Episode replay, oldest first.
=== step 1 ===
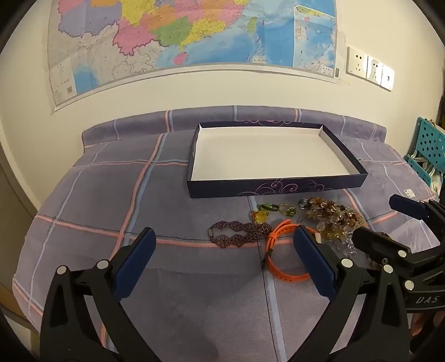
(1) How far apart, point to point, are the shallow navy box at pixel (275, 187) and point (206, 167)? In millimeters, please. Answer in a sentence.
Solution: They're about 115 mm apart.
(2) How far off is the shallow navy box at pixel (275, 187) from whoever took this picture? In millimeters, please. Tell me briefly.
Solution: Approximately 223 mm.
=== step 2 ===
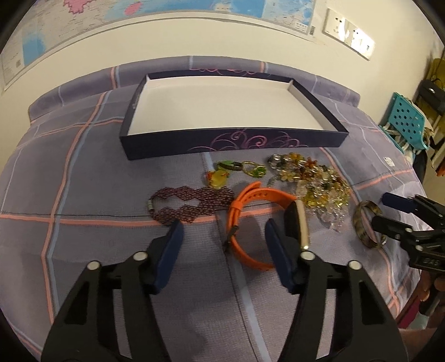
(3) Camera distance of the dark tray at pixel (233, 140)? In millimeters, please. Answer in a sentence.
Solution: Its depth is about 171 mm.
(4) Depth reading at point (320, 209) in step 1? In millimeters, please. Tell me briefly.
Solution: Around 193 mm.
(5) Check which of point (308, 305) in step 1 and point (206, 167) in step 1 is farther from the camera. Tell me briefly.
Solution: Probably point (206, 167) in step 1.
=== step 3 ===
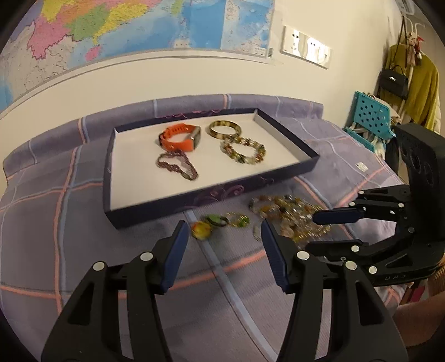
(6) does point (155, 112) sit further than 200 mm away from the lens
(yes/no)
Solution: yes
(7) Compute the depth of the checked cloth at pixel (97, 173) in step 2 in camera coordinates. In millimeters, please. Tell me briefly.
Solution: 142 mm.
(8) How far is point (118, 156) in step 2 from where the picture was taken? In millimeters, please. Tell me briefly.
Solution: About 159 mm from the camera.
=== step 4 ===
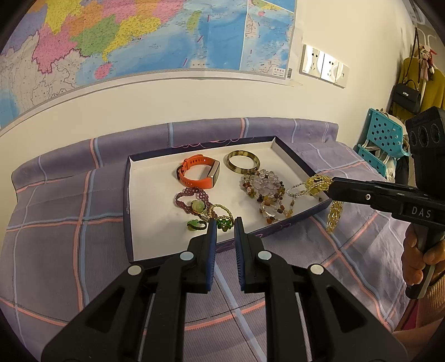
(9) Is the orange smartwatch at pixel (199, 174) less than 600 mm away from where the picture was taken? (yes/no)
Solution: yes
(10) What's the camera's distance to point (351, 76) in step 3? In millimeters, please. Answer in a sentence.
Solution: The depth is 519 mm.
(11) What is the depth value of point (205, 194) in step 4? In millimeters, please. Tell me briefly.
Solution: Depth: 242 mm.
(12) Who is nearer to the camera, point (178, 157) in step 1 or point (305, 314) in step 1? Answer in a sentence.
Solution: The closer one is point (305, 314) in step 1.
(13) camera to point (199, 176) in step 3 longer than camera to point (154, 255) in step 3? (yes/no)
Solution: yes
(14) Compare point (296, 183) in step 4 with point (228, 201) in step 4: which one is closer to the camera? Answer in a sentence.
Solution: That's point (228, 201) in step 4.
